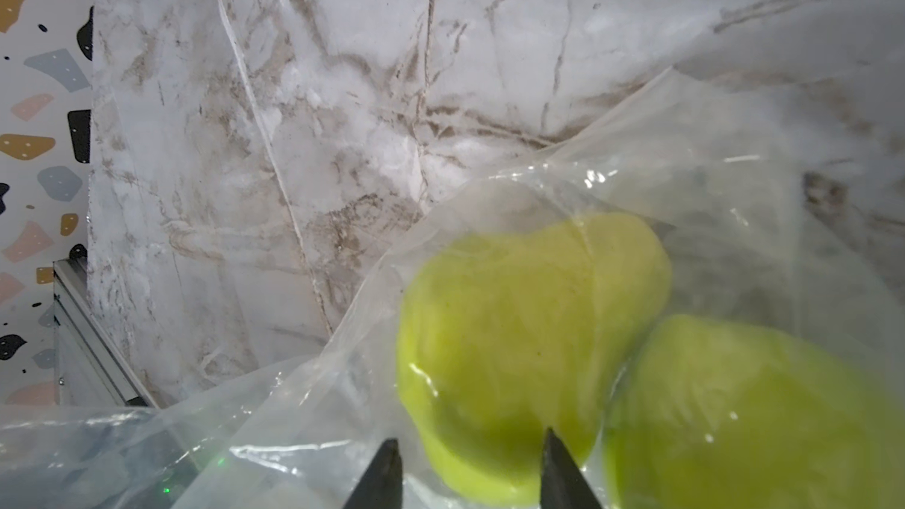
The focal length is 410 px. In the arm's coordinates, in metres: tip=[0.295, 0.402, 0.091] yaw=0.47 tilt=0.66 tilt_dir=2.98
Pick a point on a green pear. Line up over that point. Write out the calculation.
Green pear: at (534, 376)
Going straight down, the gripper lands at: (475, 460)
Error right in the image ≈ 0.012 m
Error up in the image ≈ 0.019 m
Image right, in the arm's axes = (cos(yaw), sin(yaw)) = (cos(0.47), sin(0.47)) = (0.892, 0.453)
Image up, in the arm's axes = (-sin(yaw), cos(yaw)) = (-0.453, 0.892)
Move = error right · image right + error up · image up = 0.012 · (0.892, 0.453) + 0.019 · (-0.453, 0.892) = (0.002, 0.022) m
Target = tip + move = (0.295, 0.402) + (0.002, 0.022) = (0.297, 0.424) m
Distance to move = √(0.002² + 0.022²) = 0.022 m
Already lined up (within 0.02 m)? 0.022 ≥ 0.02, so no
